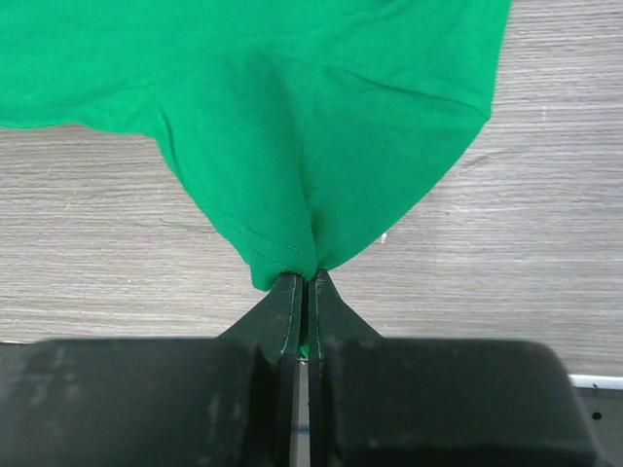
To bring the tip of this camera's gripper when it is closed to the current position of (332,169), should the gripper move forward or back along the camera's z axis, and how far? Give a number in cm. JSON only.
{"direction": "forward", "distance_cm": 10.2}

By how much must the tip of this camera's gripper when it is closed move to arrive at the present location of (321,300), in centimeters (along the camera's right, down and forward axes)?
(0.5, 0.1, -4.4)

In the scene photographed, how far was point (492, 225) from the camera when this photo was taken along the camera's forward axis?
252 millimetres

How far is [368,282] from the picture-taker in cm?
26.9

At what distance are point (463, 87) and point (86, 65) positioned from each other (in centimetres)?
24.3

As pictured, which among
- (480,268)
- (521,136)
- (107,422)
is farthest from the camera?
(480,268)

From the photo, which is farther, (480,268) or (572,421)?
(480,268)

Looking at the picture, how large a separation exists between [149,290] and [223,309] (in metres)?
0.059

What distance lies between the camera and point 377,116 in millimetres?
244

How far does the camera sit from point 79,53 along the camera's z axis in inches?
9.74

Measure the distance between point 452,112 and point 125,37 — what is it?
8.40 inches

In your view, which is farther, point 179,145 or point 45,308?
point 45,308

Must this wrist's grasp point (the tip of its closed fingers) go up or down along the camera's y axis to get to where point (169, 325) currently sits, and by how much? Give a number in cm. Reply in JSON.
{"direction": "down", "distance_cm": 5.3}

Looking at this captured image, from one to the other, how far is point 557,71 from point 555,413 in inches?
10.33

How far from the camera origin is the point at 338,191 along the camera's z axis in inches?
9.94

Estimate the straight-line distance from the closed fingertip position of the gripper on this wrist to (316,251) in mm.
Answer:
105

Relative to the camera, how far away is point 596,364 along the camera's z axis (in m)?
0.264

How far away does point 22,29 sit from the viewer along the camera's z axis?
0.248m

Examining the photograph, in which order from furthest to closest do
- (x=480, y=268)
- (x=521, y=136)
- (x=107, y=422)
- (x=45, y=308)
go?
(x=45, y=308) > (x=480, y=268) > (x=521, y=136) > (x=107, y=422)

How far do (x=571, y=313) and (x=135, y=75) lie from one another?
0.334m

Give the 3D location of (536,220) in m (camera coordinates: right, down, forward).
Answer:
(0.147, -0.008, 0.248)

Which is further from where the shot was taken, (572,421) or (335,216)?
(335,216)

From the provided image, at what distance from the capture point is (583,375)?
0.876ft

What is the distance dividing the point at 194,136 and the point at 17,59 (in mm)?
131

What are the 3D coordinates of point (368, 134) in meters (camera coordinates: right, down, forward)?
(0.036, -0.064, 0.246)

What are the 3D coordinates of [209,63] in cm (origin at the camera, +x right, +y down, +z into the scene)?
(-6.6, -10.8, 24.1)

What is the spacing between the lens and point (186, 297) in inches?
11.28
